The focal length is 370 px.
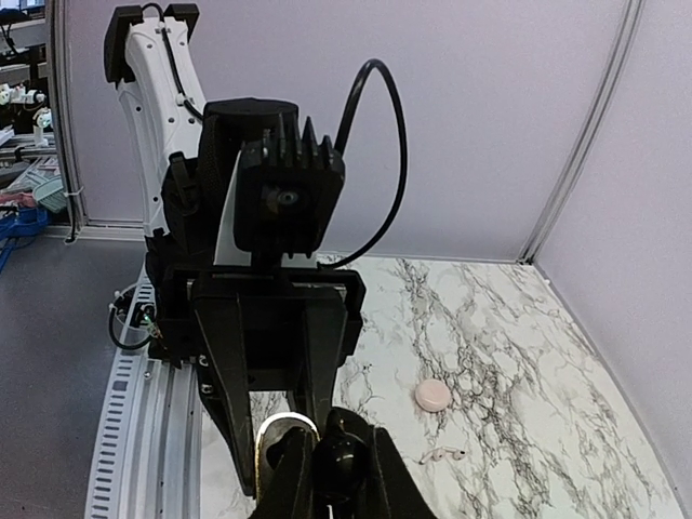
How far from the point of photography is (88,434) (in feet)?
1.090

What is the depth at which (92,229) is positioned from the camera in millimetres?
609

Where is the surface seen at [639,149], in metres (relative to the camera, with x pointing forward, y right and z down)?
(0.544, 0.596, -0.211)

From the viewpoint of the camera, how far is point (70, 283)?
49.8 cm

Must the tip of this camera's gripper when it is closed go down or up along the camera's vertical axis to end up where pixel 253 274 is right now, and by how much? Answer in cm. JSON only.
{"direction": "up", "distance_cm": 4.4}

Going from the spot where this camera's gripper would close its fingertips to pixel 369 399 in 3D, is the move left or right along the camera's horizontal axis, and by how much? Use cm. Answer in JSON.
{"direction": "right", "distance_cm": 4.1}

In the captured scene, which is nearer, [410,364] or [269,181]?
[269,181]

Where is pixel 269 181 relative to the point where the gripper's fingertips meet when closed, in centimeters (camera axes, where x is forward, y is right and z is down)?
(2.3, -2.3, -7.6)

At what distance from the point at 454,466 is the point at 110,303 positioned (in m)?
0.533

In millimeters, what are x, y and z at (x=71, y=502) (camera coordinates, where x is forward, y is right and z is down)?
(265, -281, 260)

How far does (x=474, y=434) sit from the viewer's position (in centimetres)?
43.7

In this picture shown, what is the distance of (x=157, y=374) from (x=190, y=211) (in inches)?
10.49

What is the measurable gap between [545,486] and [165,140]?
594 mm

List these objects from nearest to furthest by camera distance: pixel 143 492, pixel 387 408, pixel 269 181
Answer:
pixel 269 181, pixel 143 492, pixel 387 408

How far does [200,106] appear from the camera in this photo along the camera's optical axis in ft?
0.997

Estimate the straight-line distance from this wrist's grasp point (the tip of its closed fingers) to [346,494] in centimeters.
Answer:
1.5

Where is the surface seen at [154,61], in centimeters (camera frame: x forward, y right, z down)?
(29.0, -17.3, -18.5)

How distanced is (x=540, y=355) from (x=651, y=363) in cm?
23.4

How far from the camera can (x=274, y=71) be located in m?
0.534

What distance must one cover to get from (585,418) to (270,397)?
0.496 metres

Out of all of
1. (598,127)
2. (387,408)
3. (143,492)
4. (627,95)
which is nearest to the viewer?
(143,492)

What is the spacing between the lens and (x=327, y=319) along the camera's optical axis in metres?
0.160

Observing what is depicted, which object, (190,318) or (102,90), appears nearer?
(190,318)

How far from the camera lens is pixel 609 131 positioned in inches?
24.31

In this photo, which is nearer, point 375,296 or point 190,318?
point 190,318

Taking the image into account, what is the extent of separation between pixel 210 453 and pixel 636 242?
2.571 feet

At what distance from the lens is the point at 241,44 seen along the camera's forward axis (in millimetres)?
497
